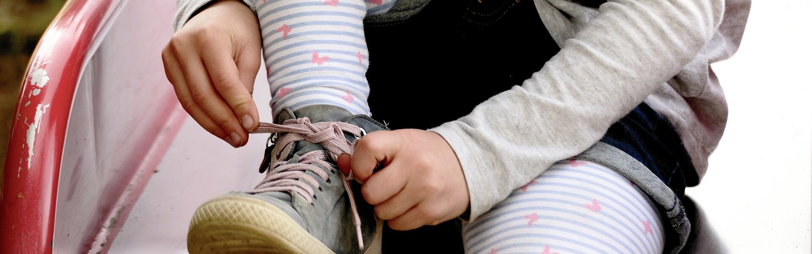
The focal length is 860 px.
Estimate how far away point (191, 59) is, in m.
0.569
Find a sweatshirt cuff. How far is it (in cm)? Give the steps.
Location: (471, 169)
Opposite edges: (452, 121), (487, 210)
Apparent size = √((487 − 452)² + (210 − 121)²) = 96 px
Real size ≈ 5.7 cm
Depth = focal length × real size / apparent size = 860 × 5.7 / 96 = 51.1 cm
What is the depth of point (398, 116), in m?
0.698
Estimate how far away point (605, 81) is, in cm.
52.4
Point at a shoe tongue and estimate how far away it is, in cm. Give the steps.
Location: (314, 118)
Opposite edges: (278, 122), (345, 109)
Apparent size = √((345 − 278)² + (122 − 109)²) = 68 px
Real size ≈ 4.4 cm
Depth = focal length × real size / apparent size = 860 × 4.4 / 68 = 55.6 cm
